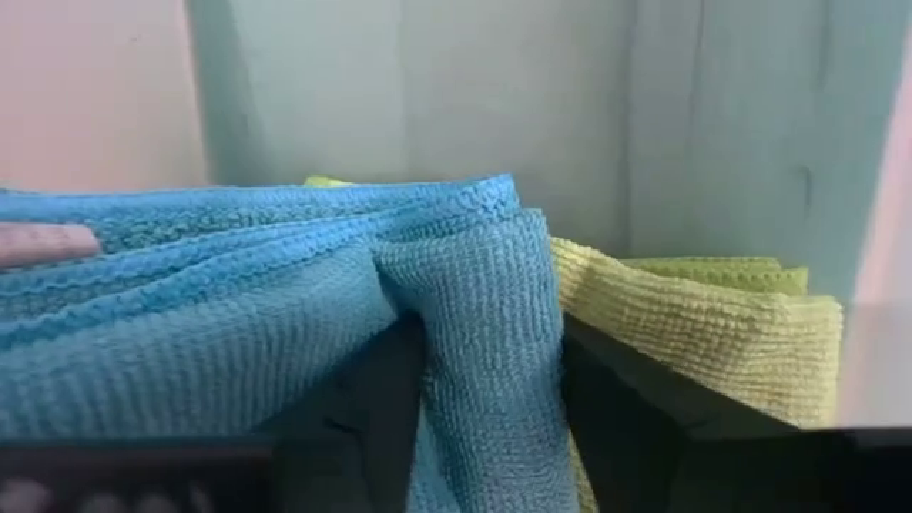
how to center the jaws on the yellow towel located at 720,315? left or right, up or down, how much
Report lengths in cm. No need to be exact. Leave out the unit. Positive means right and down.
[+4, -1]
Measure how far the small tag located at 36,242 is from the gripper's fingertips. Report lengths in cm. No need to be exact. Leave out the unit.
10
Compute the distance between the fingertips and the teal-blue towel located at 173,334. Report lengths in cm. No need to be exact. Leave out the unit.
7
